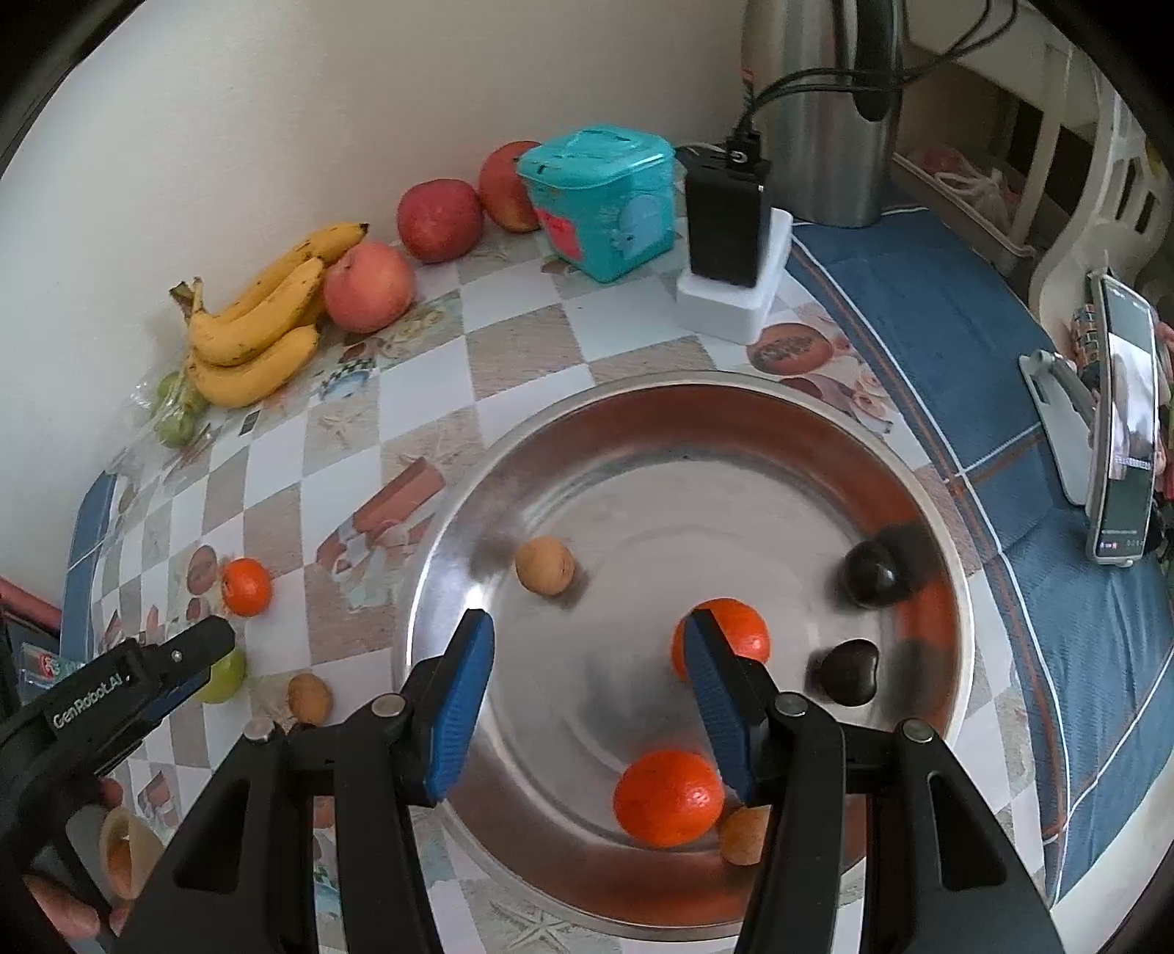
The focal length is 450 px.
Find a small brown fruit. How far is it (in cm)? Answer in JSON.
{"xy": [544, 564], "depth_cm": 18.8}
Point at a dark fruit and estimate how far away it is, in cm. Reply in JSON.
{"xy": [845, 674], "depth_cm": 14.3}
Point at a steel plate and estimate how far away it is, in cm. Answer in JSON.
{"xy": [682, 492], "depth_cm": 20.4}
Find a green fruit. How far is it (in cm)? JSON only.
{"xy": [230, 671], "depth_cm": 19.8}
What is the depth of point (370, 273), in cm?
26.2
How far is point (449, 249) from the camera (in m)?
0.308
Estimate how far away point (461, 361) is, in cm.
26.7
